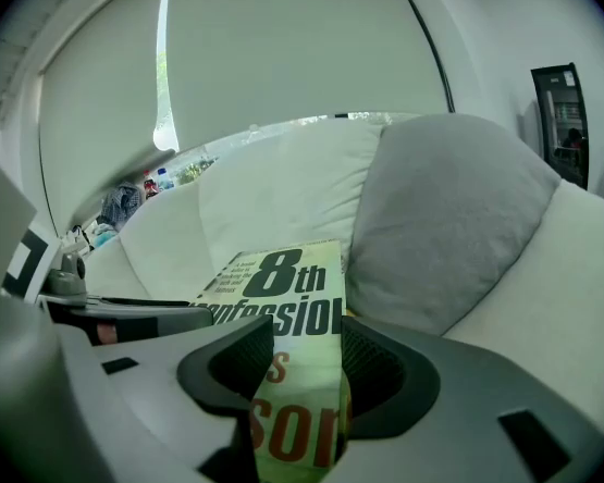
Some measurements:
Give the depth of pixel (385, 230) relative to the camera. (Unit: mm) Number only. 193
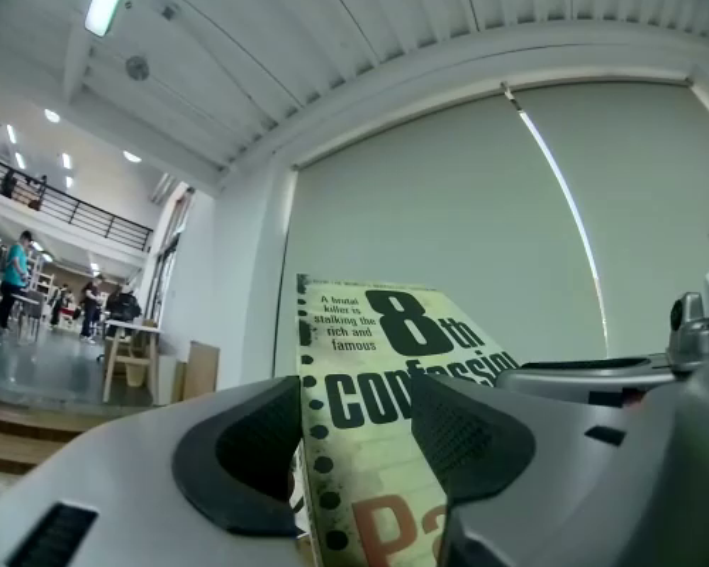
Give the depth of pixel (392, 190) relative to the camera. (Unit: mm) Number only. 1199
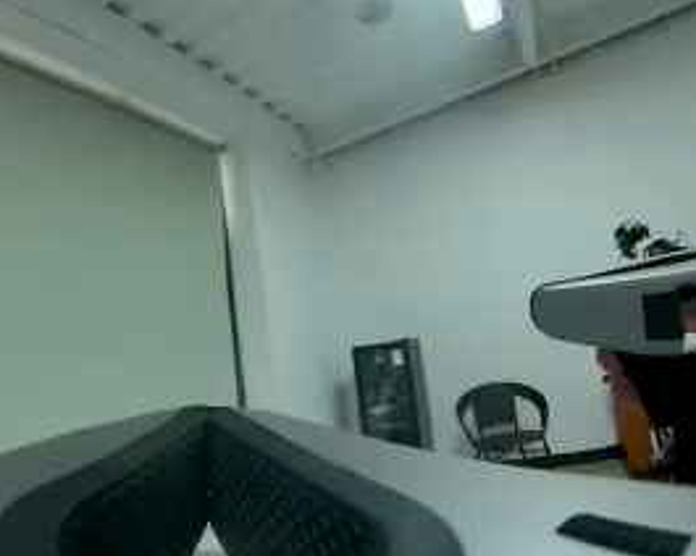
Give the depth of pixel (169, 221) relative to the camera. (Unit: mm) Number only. 2113
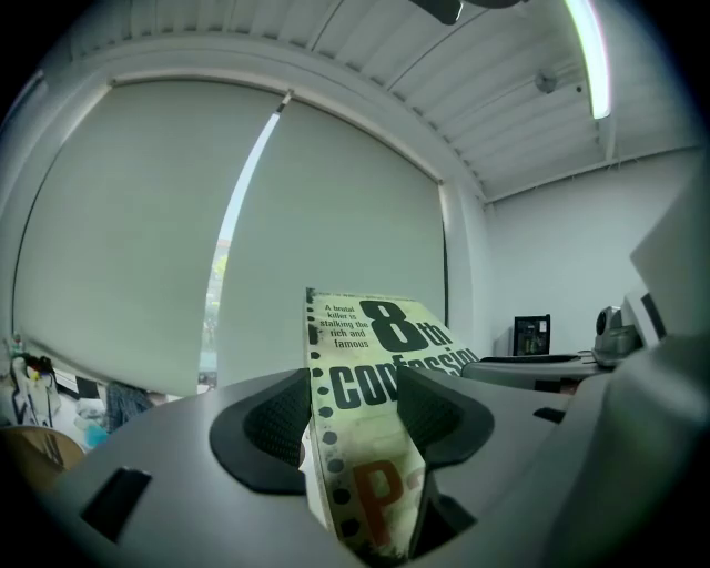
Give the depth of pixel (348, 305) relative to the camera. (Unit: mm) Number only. 152
